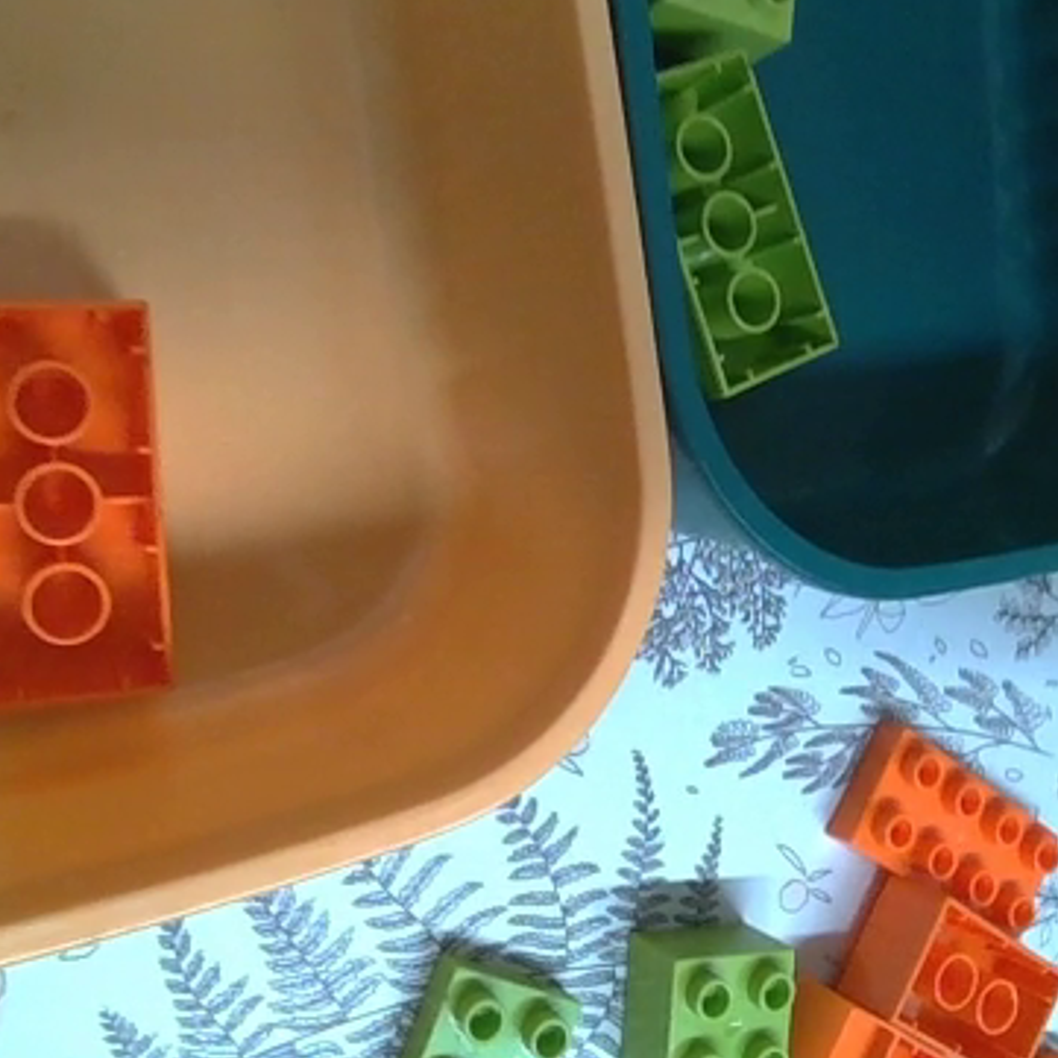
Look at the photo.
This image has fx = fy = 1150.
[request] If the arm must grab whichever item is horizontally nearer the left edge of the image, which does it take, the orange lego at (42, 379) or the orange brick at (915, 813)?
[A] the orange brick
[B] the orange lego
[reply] [B] the orange lego
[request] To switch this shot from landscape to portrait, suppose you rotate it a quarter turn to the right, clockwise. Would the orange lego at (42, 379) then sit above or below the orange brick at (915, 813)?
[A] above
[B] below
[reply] [A] above
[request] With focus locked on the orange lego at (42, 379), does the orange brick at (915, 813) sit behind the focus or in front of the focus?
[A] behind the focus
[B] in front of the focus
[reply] [A] behind the focus
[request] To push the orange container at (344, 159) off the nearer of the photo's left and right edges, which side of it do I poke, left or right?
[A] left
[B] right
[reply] [B] right
